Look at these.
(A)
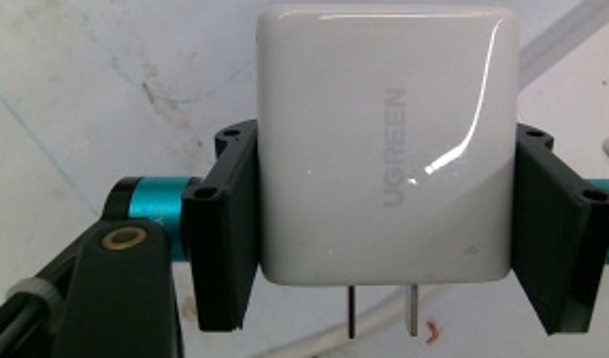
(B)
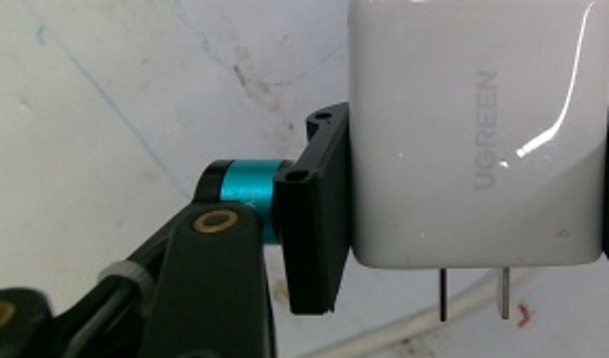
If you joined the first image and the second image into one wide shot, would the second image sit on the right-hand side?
No
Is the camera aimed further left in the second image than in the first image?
Yes
